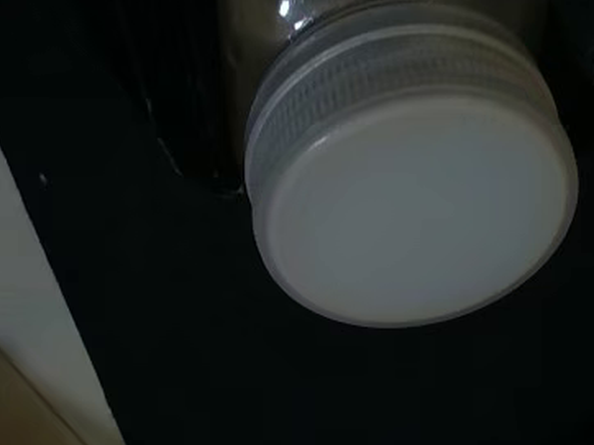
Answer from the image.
what is distance of the surface at (432, 10) to the camera
A rough figure will do.
0.07 m
what is distance of the surface at (105, 429) to the camera
A rough figure will do.
0.67 m
what is distance of the surface at (104, 324) to the camera
A rough figure will do.
0.65 m
what is distance of the surface at (296, 12) to the camera
A rough figure will do.
0.07 m
what is distance of the surface at (366, 156) to the camera
A rough figure will do.
0.06 m
what is distance of the surface at (447, 61) to the camera
A rough figure will do.
0.06 m
Give me the depth of the surface at (425, 237). A rough figure will do.
0.07 m
